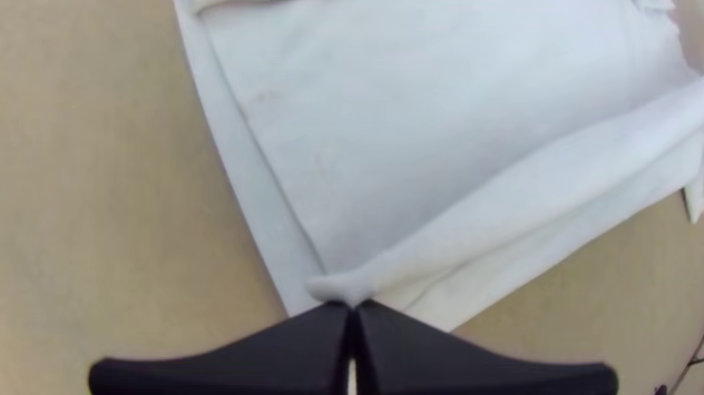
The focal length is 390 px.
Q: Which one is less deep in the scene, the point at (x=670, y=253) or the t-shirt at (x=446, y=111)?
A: the t-shirt at (x=446, y=111)
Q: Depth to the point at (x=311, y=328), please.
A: 0.076 m
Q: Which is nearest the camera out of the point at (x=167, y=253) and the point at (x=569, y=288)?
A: the point at (x=167, y=253)
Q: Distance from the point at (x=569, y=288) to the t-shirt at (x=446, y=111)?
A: 0.163 m
